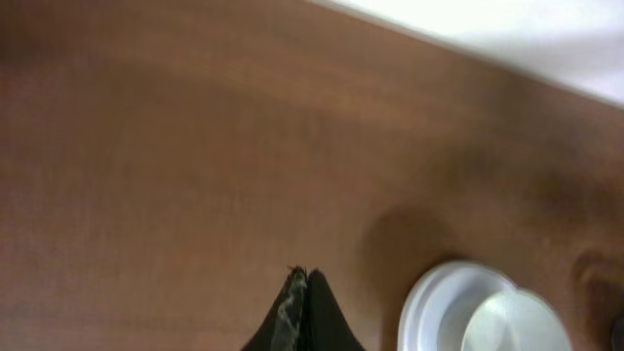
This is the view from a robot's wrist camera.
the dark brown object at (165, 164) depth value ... 12.1 inches.
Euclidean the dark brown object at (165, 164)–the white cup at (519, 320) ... 15.0 inches.
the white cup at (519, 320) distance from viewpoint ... 12.2 inches.
